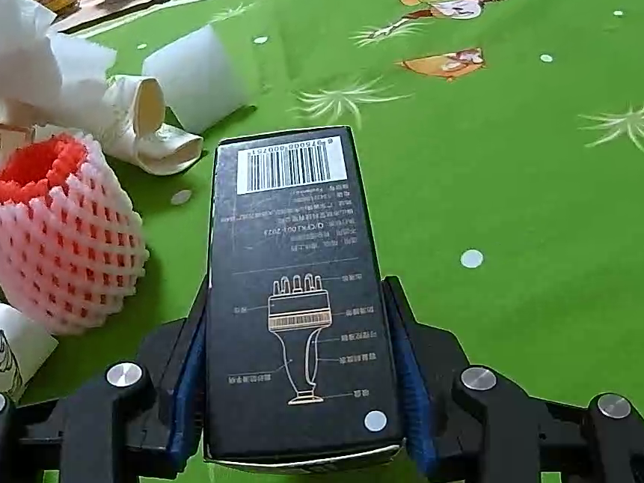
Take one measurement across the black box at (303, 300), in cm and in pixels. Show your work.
Physical span ≈ 3.7 cm
Edges: (206, 310), (380, 293)
Span in the image = √((380 - 206)² + (310 - 293)²) = 175 px
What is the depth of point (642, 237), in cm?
16.8
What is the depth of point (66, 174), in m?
0.17
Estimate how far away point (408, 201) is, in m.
0.22
